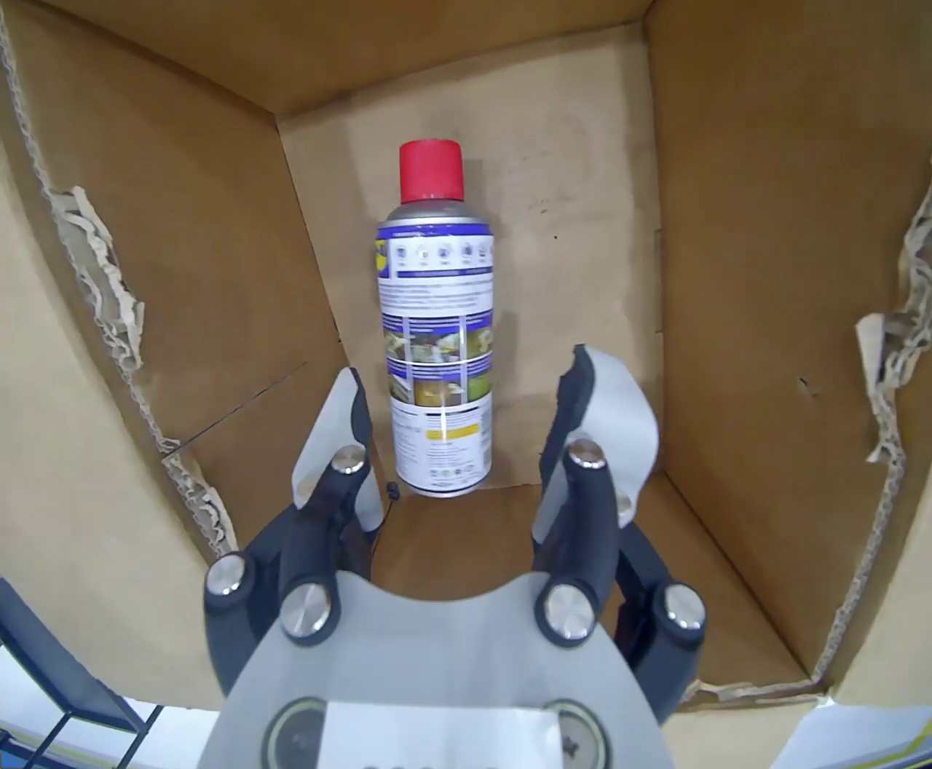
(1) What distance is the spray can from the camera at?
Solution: Depth: 0.145 metres.
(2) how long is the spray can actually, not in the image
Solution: Best guess, 0.172 metres.
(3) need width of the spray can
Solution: Somewhere near 0.052 metres.
